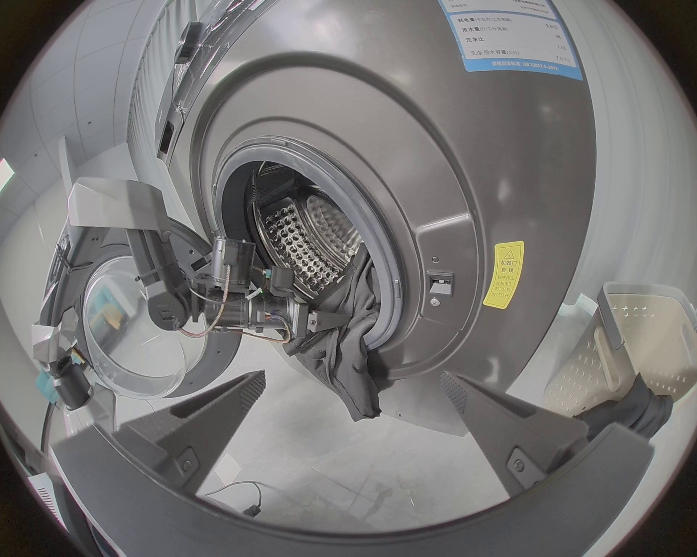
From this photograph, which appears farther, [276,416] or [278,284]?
[276,416]

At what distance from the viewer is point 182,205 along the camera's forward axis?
319 mm

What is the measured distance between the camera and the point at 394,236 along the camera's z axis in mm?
144

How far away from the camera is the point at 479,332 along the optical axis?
142 mm

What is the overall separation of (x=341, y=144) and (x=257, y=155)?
9.0 centimetres

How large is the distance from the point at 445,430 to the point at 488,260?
16.42 inches

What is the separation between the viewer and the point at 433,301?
158mm

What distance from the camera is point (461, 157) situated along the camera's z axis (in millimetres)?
82

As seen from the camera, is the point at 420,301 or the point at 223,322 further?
the point at 223,322

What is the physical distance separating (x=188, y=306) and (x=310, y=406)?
45.9 centimetres

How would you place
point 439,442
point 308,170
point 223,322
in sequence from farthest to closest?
point 439,442 > point 223,322 > point 308,170

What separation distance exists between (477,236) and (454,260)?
2.6 centimetres

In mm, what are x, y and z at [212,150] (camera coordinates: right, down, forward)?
(-181, -171, 187)

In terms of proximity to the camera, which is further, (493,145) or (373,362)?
(373,362)

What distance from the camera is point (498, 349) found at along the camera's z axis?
13.9 centimetres

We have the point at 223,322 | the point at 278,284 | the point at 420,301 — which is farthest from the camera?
the point at 278,284

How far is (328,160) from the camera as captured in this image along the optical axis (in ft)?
0.418

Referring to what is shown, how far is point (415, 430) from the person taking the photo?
354mm

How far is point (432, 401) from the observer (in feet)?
0.843

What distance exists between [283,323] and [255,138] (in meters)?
0.224

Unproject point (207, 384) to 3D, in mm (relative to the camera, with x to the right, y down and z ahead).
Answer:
(-357, 270, 367)

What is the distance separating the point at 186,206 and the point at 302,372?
0.564 m

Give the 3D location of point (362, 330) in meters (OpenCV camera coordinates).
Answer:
(0.018, 0.071, 0.248)
